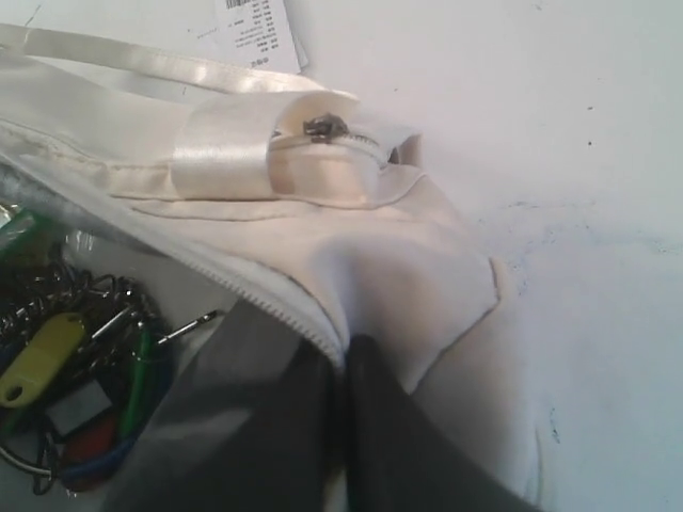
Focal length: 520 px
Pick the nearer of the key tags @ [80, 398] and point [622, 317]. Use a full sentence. When the key tags @ [80, 398] and point [622, 317] are compared by distance to the camera, the closer is the key tags @ [80, 398].
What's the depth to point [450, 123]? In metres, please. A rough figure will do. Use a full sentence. From the viewpoint of this photo, point [450, 123] is 0.32 m away.
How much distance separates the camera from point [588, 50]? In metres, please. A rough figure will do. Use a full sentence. Point [588, 50] is at a depth of 0.32 m.
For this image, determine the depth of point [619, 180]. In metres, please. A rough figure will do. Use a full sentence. Point [619, 180] is at a depth of 0.30 m.
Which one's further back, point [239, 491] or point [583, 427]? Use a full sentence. For point [239, 491] versus point [583, 427], the deeper object is point [583, 427].
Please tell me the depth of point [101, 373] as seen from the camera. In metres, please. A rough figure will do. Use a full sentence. Seen from the camera, point [101, 373] lies at a depth of 0.24 m.
